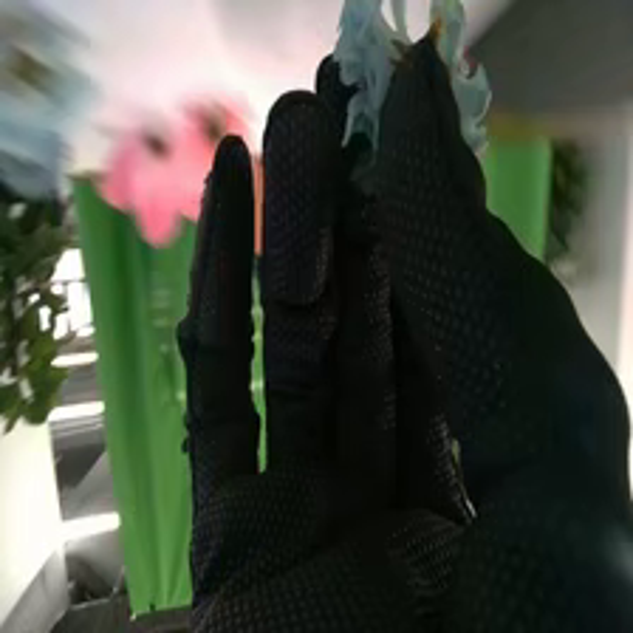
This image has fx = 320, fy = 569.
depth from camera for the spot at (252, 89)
Approximately 7.2 inches.
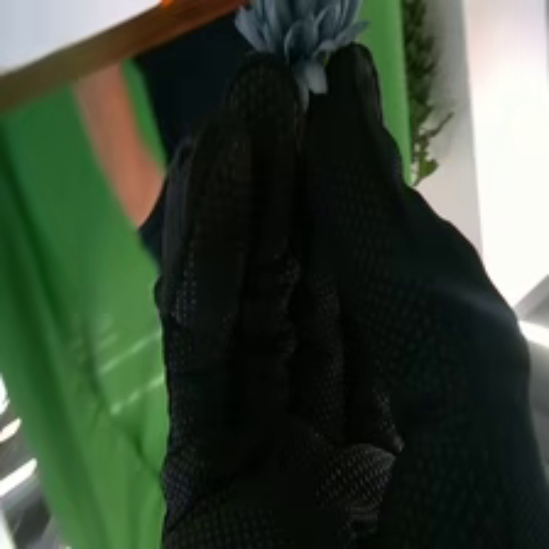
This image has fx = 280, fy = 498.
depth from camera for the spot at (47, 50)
Approximately 9.3 inches.
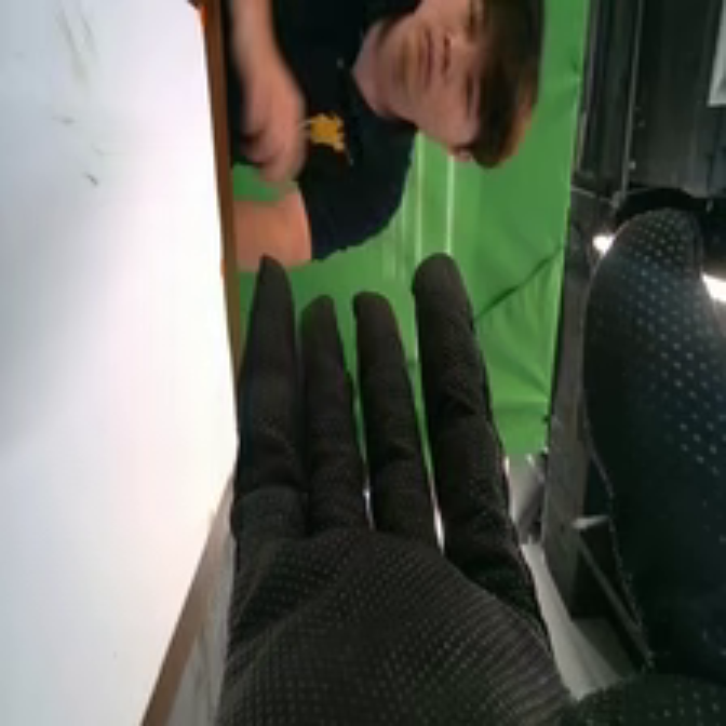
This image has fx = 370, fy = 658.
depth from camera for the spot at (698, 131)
Approximately 73.2 inches.
